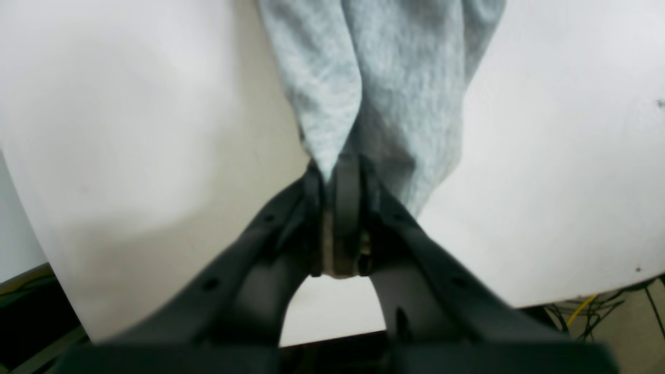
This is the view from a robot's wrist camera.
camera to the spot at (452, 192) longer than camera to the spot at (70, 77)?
no
